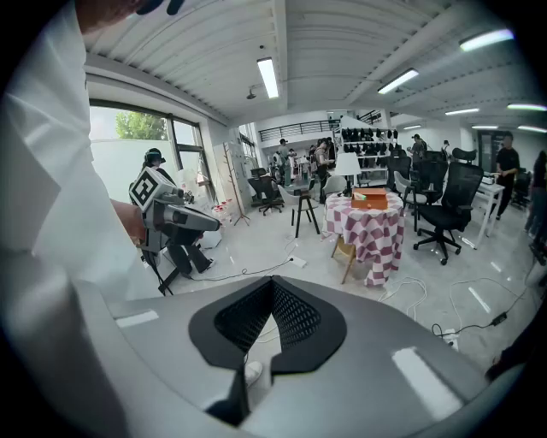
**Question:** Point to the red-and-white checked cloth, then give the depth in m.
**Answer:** <376, 227>, 0.68m

